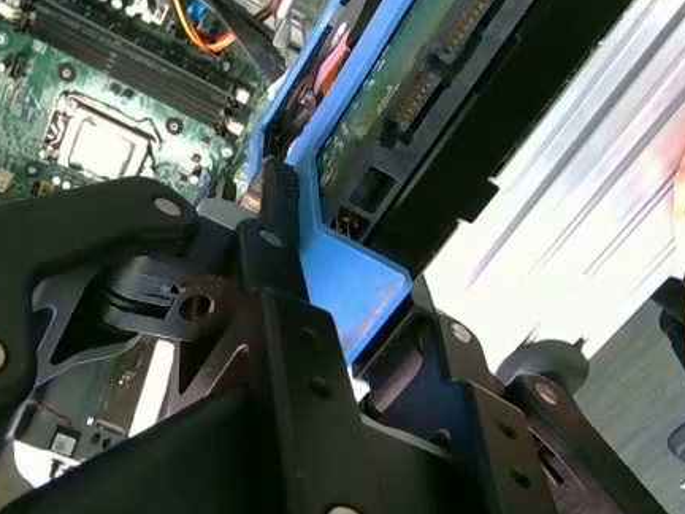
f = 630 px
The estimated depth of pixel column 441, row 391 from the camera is 11.3 cm.
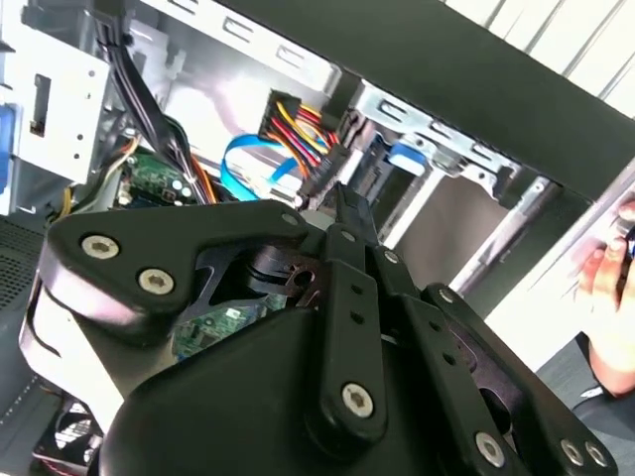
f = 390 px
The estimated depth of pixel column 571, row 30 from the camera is 29.7 cm.
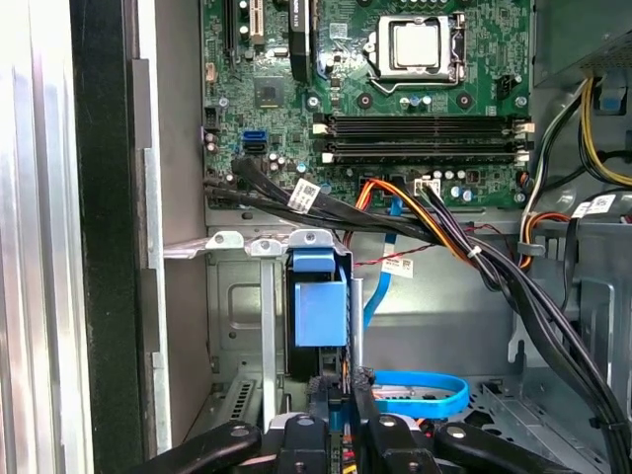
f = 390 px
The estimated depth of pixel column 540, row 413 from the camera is 28.3 cm.
